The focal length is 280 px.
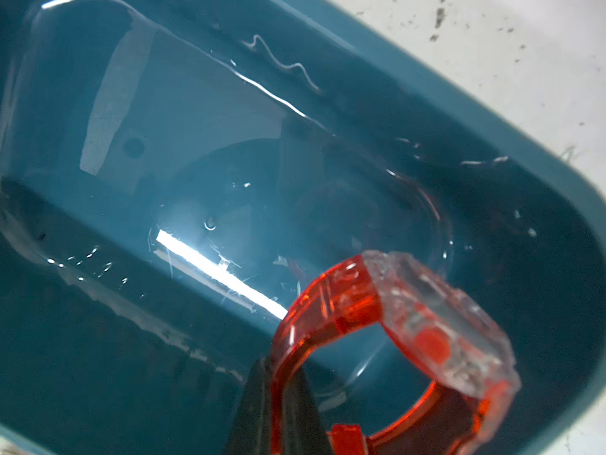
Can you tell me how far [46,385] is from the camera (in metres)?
0.11

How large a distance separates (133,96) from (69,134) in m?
0.04

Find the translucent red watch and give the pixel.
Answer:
[417,336]

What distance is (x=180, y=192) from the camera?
0.442 feet

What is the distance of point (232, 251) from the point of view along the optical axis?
144mm

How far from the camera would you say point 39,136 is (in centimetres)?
12.4

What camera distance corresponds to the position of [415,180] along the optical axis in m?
0.13

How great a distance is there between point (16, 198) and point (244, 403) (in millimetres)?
154

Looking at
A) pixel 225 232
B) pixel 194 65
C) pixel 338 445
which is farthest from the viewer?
pixel 225 232

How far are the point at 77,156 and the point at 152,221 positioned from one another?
0.157ft

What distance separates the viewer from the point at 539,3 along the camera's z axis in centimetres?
11.7

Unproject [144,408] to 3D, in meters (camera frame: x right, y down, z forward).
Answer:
(-0.075, 0.079, 0.129)

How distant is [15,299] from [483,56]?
23.1 centimetres

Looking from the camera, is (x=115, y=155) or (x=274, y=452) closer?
(x=274, y=452)

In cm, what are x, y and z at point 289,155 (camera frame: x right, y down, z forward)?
(-0.7, -3.1, 12.9)

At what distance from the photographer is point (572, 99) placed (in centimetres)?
12.8

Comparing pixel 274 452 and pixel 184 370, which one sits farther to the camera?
pixel 184 370

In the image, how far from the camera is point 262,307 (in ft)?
0.50
